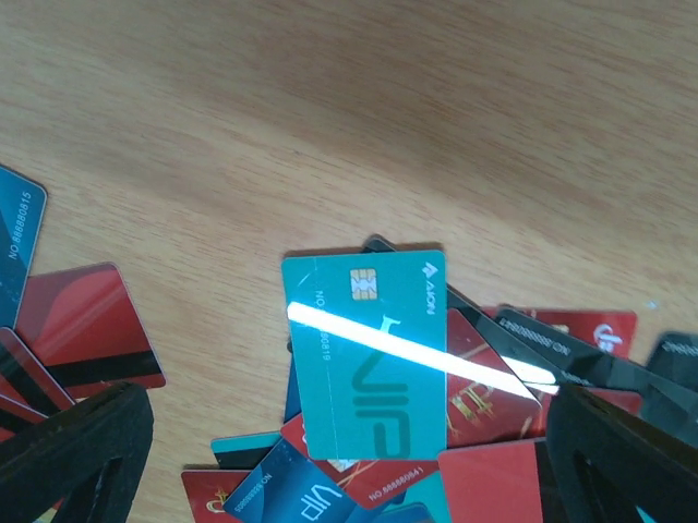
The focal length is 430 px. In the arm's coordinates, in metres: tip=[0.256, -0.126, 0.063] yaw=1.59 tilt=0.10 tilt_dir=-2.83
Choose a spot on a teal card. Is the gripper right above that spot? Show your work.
Teal card: pixel (366, 313)
Spot straight below the gripper: (354, 302)
Gap right in the image ≈ 0.005 m
Gap up in the image ≈ -0.004 m
Image right, in the arm's axes = (cos(yaw), sin(yaw)) = (cos(1.59), sin(1.59)) = (-0.019, 1.000)
Image up, in the arm's axes = (-sin(yaw), cos(yaw)) = (-1.000, -0.019)
Move = gap right × image right + gap up × image up = 0.005 × (-0.019, 1.000) + (-0.004) × (-1.000, -0.019) = (0.004, 0.005) m
Goal = tip + move = (0.256, -0.126) + (0.004, 0.005) = (0.260, -0.121) m
Distance to move = √(0.004² + 0.005²) = 0.006 m
Lined up (within 0.02 m)? 0.006 < 0.02, so yes
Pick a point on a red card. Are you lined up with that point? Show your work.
Red card: pixel (79, 320)
Spot straight below the gripper: (354, 302)
Gap right in the image ≈ -0.103 m
Gap up in the image ≈ -0.013 m
Image right, in the arm's axes = (cos(yaw), sin(yaw)) = (cos(1.59), sin(1.59)) = (-0.019, 1.000)
Image up, in the arm's axes = (-sin(yaw), cos(yaw)) = (-1.000, -0.019)
Move = gap right × image right + gap up × image up = -0.103 × (-0.019, 1.000) + (-0.013) × (-1.000, -0.019) = (0.015, -0.103) m
Goal = tip + move = (0.256, -0.126) + (0.015, -0.103) = (0.271, -0.229) m
Distance to move = √(0.015² + (-0.103)²) = 0.104 m
Lined up (within 0.02 m)? 0.104 ≥ 0.02, so no
